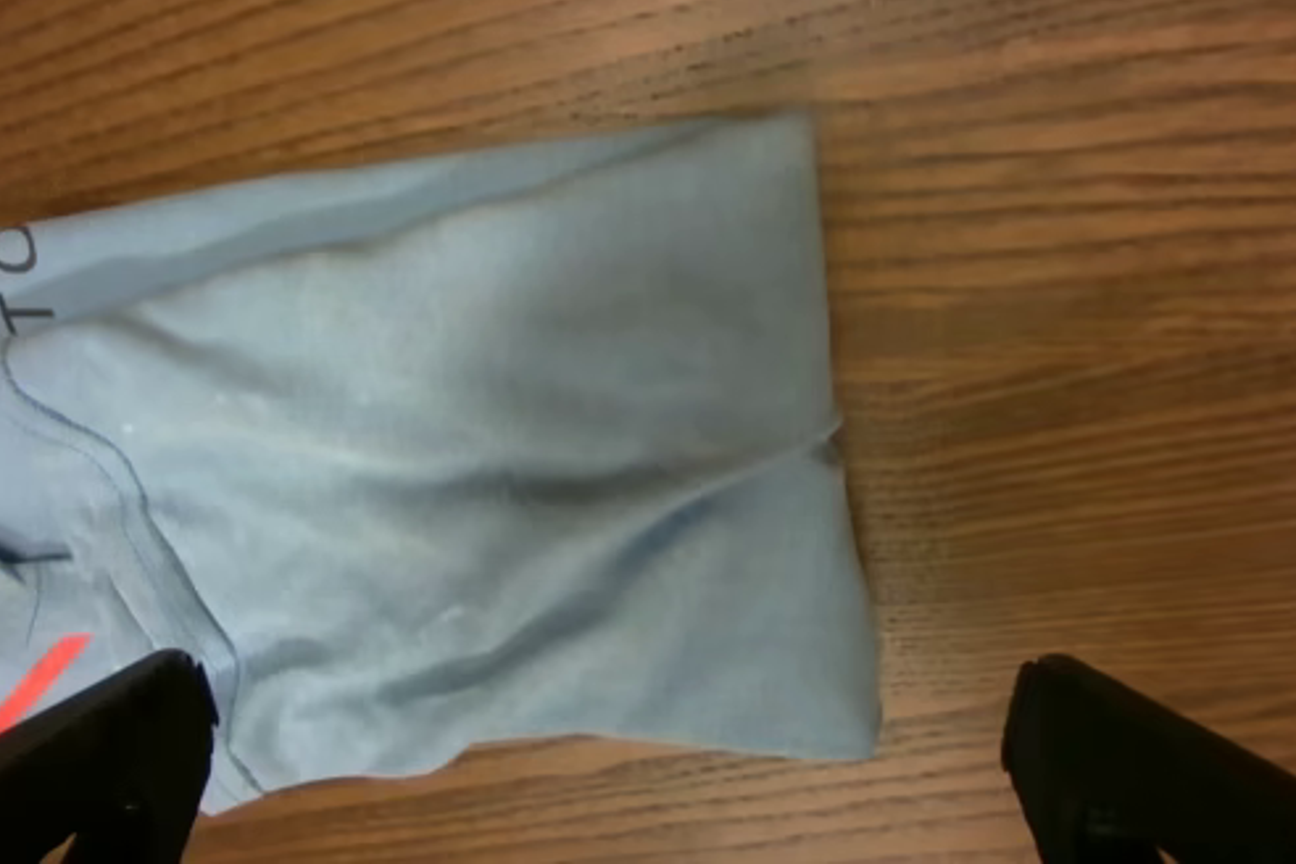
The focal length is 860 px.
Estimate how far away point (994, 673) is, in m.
0.223
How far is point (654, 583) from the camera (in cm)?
22.2
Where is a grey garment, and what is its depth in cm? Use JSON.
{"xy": [425, 467], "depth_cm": 21.8}
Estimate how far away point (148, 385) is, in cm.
21.4
